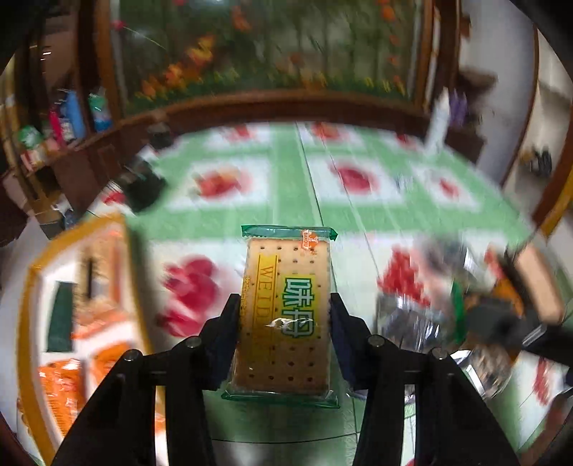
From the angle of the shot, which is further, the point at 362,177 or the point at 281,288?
the point at 362,177

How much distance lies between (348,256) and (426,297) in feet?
0.304

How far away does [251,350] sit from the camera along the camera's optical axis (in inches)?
3.70

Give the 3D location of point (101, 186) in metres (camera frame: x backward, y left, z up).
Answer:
(-0.991, 1.144, 0.343)

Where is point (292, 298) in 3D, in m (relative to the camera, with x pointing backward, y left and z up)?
(-0.110, -0.004, -0.029)

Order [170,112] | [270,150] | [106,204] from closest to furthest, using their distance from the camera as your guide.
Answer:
[106,204] → [270,150] → [170,112]

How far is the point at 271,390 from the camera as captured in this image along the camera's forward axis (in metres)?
0.085

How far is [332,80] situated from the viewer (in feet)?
3.103

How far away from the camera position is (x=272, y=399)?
3.25 inches

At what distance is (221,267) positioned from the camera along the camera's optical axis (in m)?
0.208

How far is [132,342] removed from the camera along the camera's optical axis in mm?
144

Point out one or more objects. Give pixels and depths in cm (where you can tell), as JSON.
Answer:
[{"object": "yellow tray", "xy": [32, 322]}, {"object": "black cup", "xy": [143, 186], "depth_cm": 25.1}]

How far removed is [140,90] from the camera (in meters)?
0.827

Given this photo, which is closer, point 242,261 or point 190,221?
point 242,261

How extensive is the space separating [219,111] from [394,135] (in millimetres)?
878

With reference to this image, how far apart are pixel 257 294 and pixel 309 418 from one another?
0.333 ft

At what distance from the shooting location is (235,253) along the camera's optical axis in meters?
0.219

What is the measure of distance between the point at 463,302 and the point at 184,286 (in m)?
0.250
